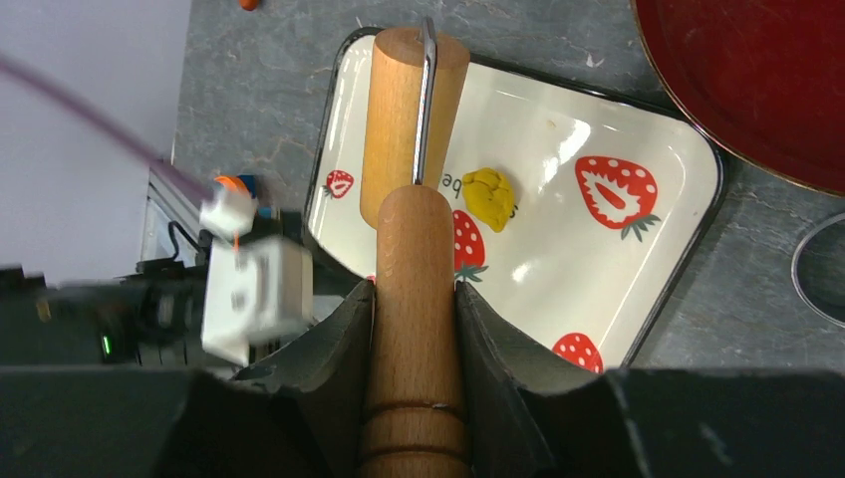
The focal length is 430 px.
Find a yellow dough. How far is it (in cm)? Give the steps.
Pixel: (488, 191)
Opposite edges: (479, 169), (501, 230)
Size in pixels = √((501 - 479)² + (230 - 169)²) = 65 px
True size ≈ 5.0 cm
Depth = focal length · true size / size in pixels = 430 · 5.0 / 65 = 33.1 cm
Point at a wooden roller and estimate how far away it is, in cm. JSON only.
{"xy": [397, 49], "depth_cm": 16.8}
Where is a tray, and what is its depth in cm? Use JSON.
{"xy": [573, 273], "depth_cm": 32.1}
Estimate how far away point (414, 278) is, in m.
0.128
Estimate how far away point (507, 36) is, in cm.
33.2
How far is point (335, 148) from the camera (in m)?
0.459
